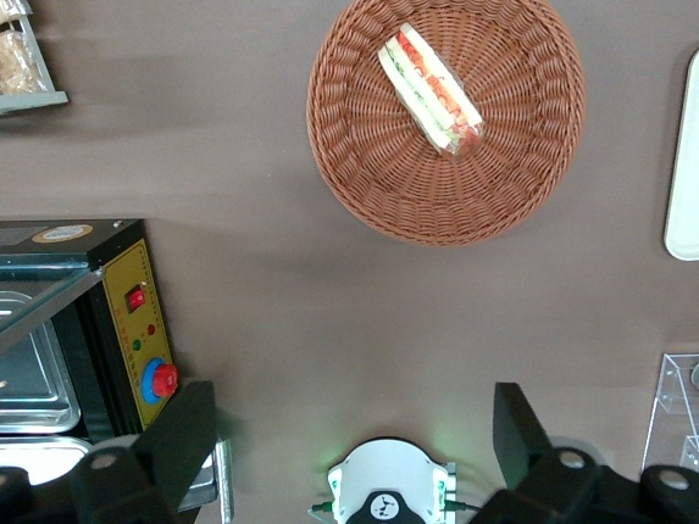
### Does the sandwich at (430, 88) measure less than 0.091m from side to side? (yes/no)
Yes

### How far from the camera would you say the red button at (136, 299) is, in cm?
~57.9cm

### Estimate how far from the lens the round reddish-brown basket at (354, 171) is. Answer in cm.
~55.4cm

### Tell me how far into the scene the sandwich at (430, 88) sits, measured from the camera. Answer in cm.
~45.3cm

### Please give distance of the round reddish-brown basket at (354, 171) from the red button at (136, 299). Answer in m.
~0.312m

